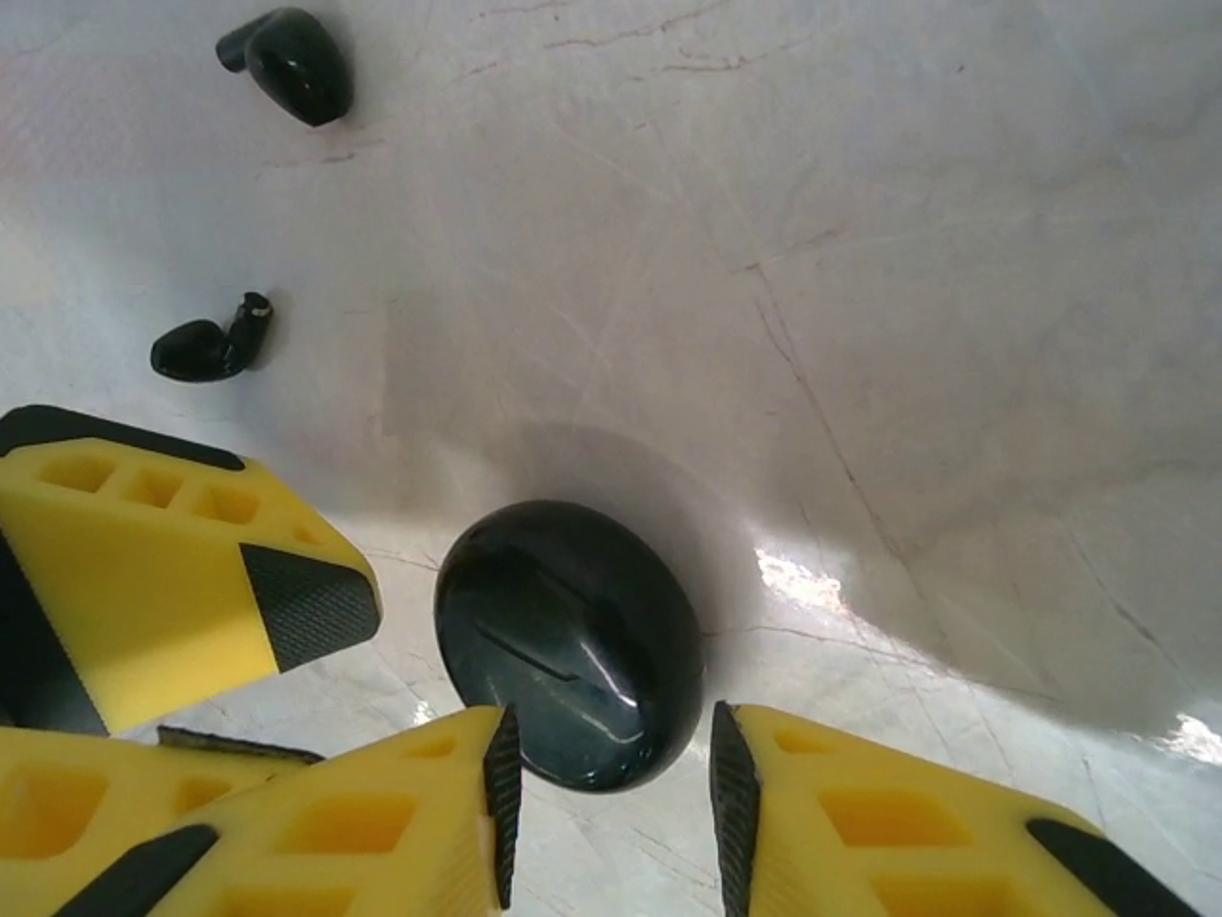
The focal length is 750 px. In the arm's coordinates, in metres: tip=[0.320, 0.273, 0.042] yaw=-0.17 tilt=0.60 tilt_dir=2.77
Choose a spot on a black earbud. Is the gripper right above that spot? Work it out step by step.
Black earbud: pixel (197, 352)
Where the gripper would land: (680, 673)
Offset right in the picture ≈ -0.124 m
Offset up in the picture ≈ 0.032 m
Picture right, in the arm's axes = (cos(yaw), sin(yaw)) = (cos(-0.17), sin(-0.17)) = (0.986, -0.169)
Picture up, in the arm's axes = (-sin(yaw), cos(yaw)) = (0.169, 0.986)
Move = offset right × picture right + offset up × picture up = -0.124 × (0.986, -0.169) + 0.032 × (0.169, 0.986) = (-0.117, 0.053) m
New position = tip + move = (0.320, 0.273) + (-0.117, 0.053) = (0.203, 0.326) m
Distance to move = √((-0.117)² + 0.053²) = 0.128 m
Lined up (within 0.02 m)? 0.128 ≥ 0.02, so no
